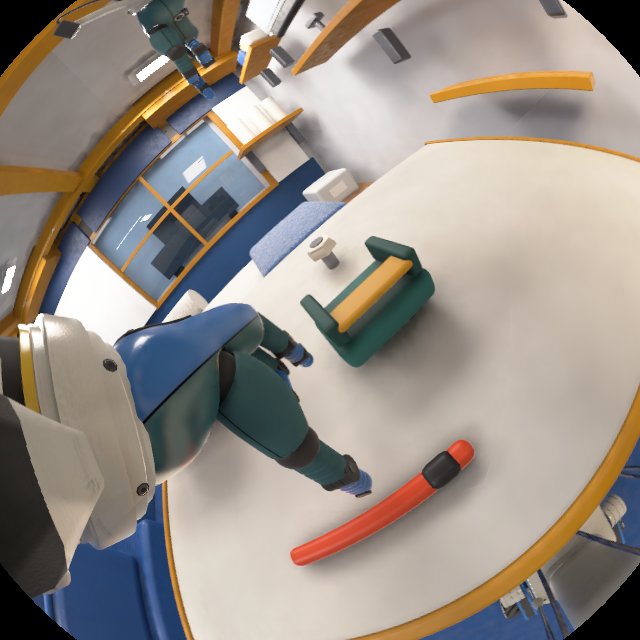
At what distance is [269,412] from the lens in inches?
3.19

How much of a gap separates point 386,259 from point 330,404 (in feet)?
0.531

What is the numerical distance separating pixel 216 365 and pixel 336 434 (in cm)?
18.3

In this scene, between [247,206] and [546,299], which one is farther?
[247,206]

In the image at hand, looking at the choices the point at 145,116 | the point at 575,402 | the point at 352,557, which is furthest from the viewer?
the point at 145,116

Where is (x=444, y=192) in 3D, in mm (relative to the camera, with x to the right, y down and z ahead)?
(228, -234, 361)

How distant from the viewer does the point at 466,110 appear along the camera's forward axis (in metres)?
0.703

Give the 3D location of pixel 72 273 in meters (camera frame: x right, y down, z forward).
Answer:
(-2.685, -0.504, 1.605)

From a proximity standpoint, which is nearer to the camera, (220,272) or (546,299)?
(546,299)

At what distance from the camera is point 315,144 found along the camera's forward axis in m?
2.124

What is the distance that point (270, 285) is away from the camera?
540 mm

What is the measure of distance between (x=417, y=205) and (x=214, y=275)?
2.428m

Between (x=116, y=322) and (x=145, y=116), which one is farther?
(x=116, y=322)

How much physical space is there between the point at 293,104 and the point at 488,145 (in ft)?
7.268

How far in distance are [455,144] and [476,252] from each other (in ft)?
1.627

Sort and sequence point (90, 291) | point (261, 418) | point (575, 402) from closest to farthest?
point (261, 418) → point (575, 402) → point (90, 291)

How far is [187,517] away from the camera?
24.4 centimetres

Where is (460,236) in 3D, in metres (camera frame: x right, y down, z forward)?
(0.190, -0.113, 0.277)

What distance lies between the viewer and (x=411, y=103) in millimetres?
913

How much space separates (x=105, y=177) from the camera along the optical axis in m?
1.401

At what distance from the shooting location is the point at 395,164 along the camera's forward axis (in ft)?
5.013

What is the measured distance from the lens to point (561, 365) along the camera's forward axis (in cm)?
12.3

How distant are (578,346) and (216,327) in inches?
10.11
